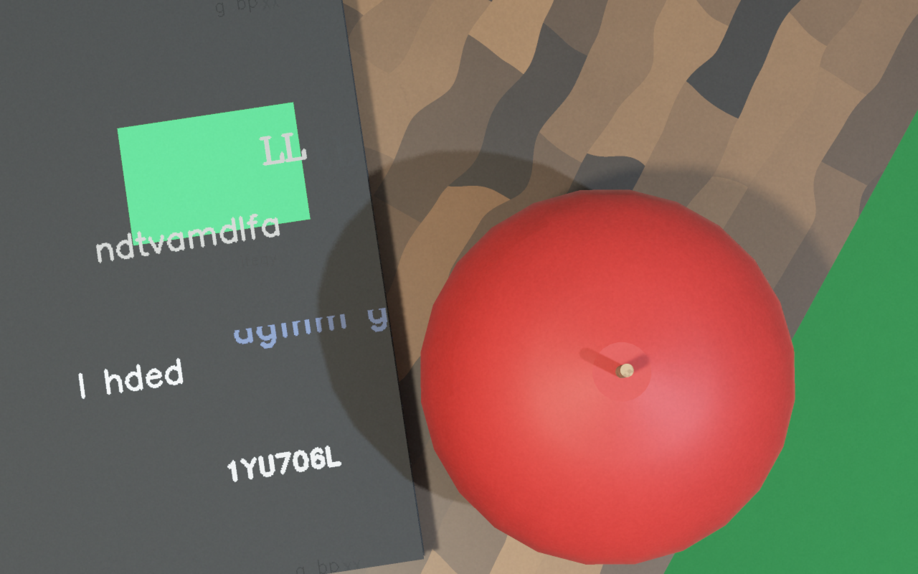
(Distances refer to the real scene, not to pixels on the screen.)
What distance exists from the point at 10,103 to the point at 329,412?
0.10 meters

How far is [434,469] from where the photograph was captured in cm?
40.8

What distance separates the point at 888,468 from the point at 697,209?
0.93m

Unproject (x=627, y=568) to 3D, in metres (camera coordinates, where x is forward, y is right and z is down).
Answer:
(0.407, 0.039, 0.065)

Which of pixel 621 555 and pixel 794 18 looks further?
pixel 794 18

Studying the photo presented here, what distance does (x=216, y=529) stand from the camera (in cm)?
39.6

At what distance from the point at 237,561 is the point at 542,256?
0.11 meters

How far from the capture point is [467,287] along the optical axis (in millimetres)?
356

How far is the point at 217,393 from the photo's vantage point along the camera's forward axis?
1.308 ft

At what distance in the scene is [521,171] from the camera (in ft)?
1.36

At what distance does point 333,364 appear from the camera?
399mm

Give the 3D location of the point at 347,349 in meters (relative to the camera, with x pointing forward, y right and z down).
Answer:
(0.399, -0.025, 0.014)

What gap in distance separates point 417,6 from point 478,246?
7.8 cm

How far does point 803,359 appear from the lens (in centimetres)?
129.9

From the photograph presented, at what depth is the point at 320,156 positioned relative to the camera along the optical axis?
1.321 feet

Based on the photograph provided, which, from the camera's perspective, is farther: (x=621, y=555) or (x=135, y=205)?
(x=135, y=205)

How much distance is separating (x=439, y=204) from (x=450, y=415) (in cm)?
7.5

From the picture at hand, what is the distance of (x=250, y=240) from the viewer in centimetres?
40.1

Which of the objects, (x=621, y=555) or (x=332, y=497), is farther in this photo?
(x=332, y=497)

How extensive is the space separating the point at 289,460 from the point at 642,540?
0.09 metres

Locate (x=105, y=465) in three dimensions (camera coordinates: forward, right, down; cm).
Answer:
(39.7, -8.0, 4.0)
